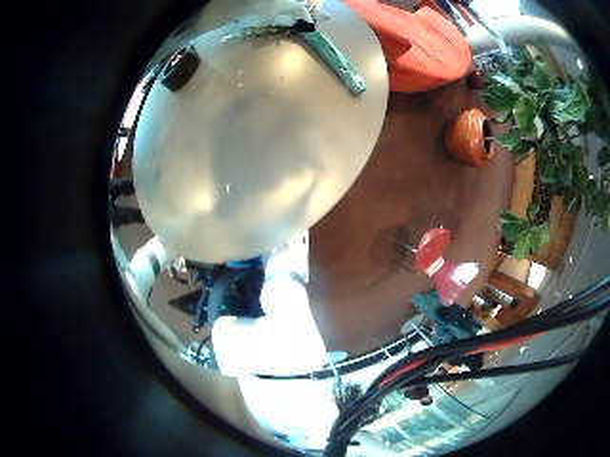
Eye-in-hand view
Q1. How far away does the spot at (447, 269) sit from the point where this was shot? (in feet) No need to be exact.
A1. 4 ft

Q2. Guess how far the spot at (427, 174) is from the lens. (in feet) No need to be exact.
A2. 5 ft

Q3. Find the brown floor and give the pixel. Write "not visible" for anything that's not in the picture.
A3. (410, 191)

